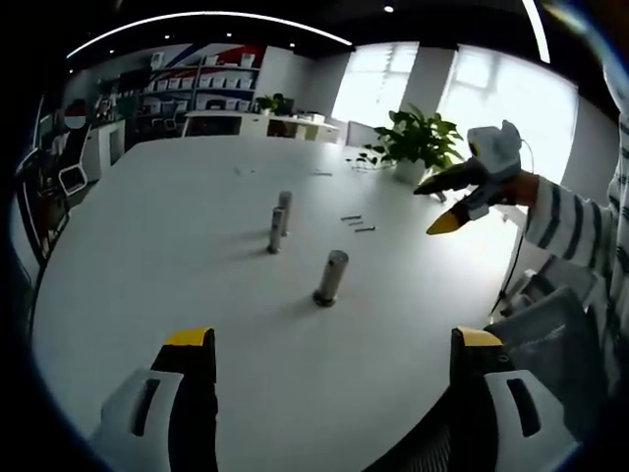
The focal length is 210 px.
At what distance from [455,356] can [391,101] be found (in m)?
3.572

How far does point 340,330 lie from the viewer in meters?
0.203

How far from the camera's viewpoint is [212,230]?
27.5cm

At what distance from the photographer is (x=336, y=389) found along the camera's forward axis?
14.9 centimetres

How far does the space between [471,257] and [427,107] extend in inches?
103.29

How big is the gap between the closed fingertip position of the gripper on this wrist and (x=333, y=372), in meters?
0.078

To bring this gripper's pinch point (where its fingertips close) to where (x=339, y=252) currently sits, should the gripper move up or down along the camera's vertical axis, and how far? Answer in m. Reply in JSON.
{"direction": "up", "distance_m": 0.047}

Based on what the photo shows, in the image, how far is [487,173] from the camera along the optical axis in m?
0.213

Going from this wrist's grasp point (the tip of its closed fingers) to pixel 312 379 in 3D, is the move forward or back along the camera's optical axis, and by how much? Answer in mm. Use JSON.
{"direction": "forward", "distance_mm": 37}

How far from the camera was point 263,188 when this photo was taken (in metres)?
0.434

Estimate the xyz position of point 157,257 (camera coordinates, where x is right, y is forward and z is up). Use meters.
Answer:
(-0.221, 0.200, -0.022)

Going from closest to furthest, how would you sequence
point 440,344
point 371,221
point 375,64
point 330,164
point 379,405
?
point 379,405 < point 440,344 < point 371,221 < point 330,164 < point 375,64

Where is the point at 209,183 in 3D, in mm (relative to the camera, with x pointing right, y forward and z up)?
(-265, 395, 127)

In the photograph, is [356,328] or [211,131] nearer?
[356,328]

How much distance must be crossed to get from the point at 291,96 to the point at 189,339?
19.132ft

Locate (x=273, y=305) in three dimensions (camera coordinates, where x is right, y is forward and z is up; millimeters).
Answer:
(-59, 208, -69)

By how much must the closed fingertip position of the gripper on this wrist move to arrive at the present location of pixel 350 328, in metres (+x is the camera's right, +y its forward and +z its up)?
(0.019, 0.092, -0.036)

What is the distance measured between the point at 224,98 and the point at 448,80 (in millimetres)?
4614

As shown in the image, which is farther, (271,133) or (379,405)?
(271,133)

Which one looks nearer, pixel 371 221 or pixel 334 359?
pixel 334 359

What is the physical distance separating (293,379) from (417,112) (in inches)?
38.49

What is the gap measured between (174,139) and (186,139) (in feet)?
0.230

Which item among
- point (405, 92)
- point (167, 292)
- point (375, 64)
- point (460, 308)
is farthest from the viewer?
point (375, 64)

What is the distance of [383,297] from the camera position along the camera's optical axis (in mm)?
260

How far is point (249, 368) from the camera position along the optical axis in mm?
144

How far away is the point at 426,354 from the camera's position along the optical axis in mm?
196

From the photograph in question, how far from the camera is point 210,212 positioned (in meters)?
0.309
